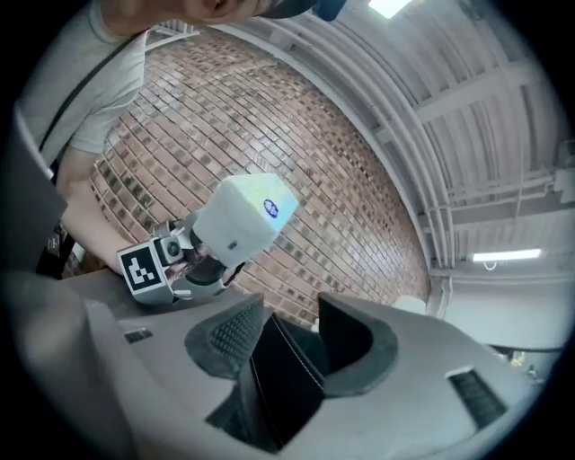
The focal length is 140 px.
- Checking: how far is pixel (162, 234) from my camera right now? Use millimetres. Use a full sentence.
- The depth of pixel (162, 234) is 126 millimetres.
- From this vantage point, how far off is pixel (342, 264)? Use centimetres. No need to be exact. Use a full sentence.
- From the viewpoint of this photo, pixel (342, 264) is 83 centimetres away.
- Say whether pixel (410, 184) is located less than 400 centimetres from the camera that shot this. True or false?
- True
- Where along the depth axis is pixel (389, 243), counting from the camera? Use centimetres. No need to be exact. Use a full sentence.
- In this image, the depth of pixel (389, 243) is roughly 116 centimetres.
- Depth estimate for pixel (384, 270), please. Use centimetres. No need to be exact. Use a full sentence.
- Seen from the camera, pixel (384, 270) lies at a depth of 109 centimetres.
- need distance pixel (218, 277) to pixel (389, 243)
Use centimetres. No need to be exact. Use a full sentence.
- The actual distance between pixel (218, 277) and pixel (389, 243) is close to 150 centimetres.
